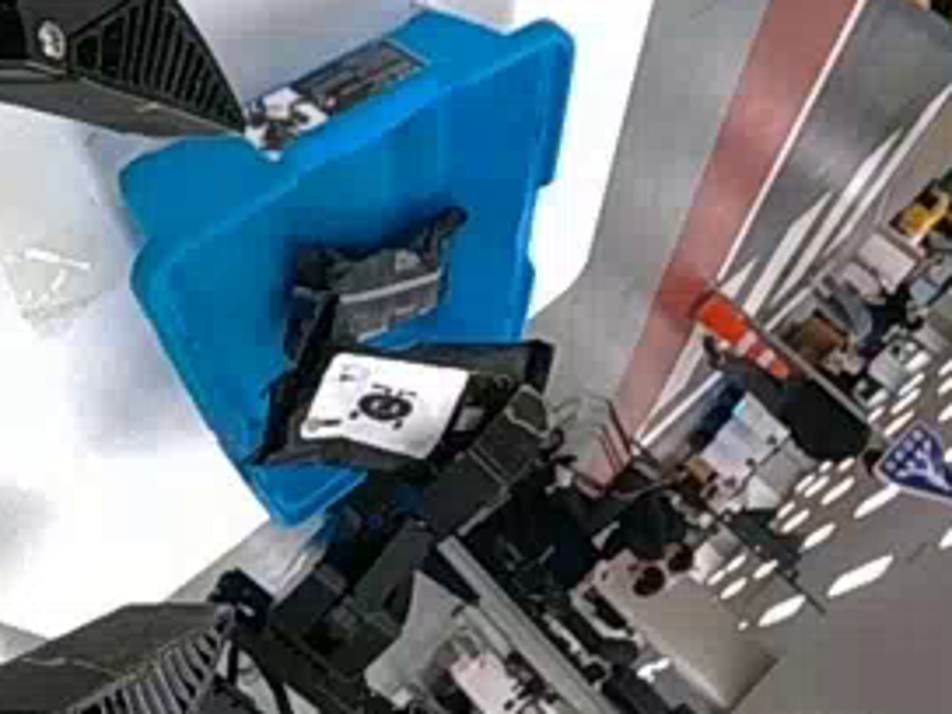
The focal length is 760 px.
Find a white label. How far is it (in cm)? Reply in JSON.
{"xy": [386, 400], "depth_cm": 34.1}
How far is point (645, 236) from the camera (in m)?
3.341
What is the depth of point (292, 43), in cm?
34.4
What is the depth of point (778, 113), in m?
3.451
